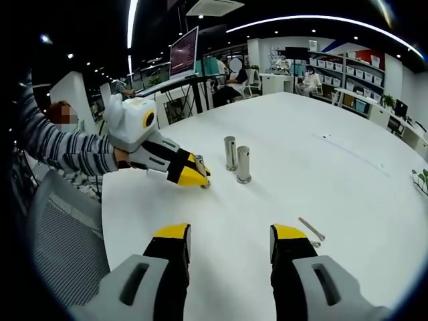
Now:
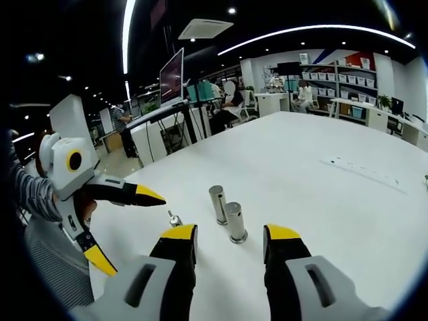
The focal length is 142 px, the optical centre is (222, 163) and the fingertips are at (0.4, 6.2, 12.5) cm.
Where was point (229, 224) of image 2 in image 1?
[237, 168]
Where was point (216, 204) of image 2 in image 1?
[228, 152]
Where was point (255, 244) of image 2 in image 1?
[257, 186]
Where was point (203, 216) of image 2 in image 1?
[215, 164]
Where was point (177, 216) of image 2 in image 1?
[200, 156]
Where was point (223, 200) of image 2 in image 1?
[234, 148]
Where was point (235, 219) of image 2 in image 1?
[243, 159]
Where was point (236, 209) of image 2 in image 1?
[246, 150]
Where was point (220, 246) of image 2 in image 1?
[229, 186]
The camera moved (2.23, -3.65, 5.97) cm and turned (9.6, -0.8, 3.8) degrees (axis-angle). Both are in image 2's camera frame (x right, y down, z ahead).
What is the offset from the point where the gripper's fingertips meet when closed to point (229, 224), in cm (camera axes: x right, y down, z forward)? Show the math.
In image 1: (237, 168)
Lens distortion: too large to triangulate
Estimated depth ≈ 16.0 cm
Right of the camera ≈ 0.9 cm
Down from the camera ≈ 7.4 cm
From the fingertips = (right, down, depth) - fingertips = (0.9, 7.4, 16.0) - (0.4, 6.2, 12.5) = (0.5, 1.2, 3.5) cm
Between the fingers? no
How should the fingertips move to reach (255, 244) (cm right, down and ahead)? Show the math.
In image 1: (257, 186)
Lens distortion: too large to triangulate
Estimated depth ≈ 16.7 cm
Right of the camera ≈ 4.5 cm
Down from the camera ≈ 11.1 cm
From the fingertips = (right, down, depth) - fingertips = (4.5, 11.1, 16.7) - (0.4, 6.2, 12.5) = (4.1, 4.9, 4.2) cm
Between the fingers? no
